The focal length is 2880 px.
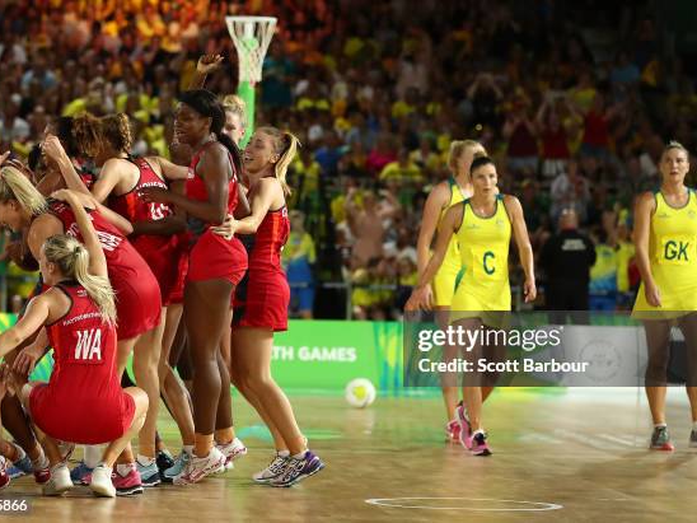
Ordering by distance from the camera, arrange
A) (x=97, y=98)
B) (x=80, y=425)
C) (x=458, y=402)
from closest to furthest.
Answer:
(x=80, y=425) < (x=458, y=402) < (x=97, y=98)

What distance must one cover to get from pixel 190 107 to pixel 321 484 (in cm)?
233

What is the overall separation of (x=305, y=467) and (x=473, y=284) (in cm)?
510

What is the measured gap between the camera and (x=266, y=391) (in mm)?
16326

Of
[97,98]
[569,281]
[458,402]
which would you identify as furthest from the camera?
[97,98]

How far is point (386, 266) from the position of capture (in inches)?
1342

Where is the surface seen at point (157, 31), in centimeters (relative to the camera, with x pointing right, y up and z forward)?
(-306, 368, 4608)

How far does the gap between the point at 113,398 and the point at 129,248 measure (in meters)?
1.48

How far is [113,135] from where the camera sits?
16118 millimetres

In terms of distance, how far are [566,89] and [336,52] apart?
3763 mm

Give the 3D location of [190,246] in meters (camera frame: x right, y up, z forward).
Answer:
(-0.89, 0.09, 16.20)

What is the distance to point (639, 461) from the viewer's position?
1960 centimetres

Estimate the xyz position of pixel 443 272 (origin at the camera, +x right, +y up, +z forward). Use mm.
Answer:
(752, -91, 22879)

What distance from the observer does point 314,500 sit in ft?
50.1

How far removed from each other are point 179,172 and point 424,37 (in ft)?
92.3

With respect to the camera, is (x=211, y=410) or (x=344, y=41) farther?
(x=344, y=41)

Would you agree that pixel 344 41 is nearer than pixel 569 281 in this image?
No

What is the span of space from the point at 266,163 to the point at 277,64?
27254 millimetres

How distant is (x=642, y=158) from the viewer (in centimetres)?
4071

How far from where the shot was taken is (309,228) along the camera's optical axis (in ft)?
115

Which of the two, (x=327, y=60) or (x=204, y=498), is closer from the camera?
(x=204, y=498)

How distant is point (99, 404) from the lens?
14423mm

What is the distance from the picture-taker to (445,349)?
70.5 ft
